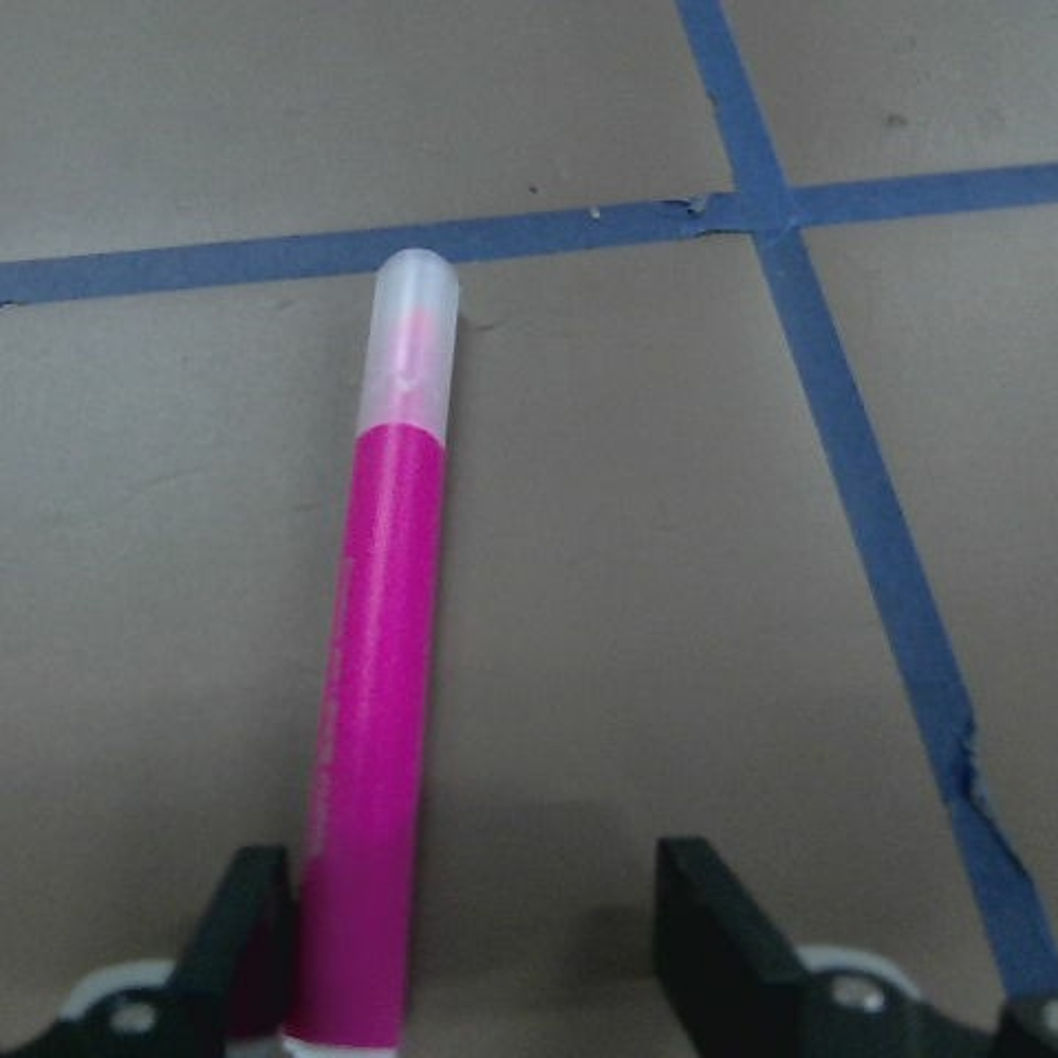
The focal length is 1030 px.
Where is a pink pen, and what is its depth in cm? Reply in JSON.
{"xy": [355, 893], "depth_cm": 14.4}
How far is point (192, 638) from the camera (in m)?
0.170
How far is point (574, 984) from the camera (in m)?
0.149
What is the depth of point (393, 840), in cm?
14.8
